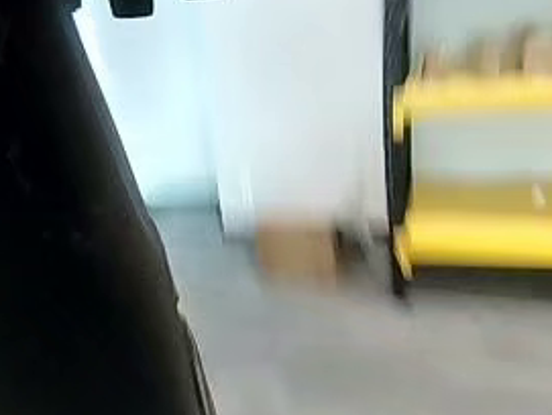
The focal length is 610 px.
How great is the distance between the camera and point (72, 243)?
69 millimetres

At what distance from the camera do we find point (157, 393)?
8.4 centimetres

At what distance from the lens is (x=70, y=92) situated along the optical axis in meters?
0.064

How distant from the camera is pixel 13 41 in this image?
57 mm

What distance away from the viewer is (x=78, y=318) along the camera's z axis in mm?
72

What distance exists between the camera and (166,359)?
0.276 feet

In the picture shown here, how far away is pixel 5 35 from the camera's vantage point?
0.183 ft
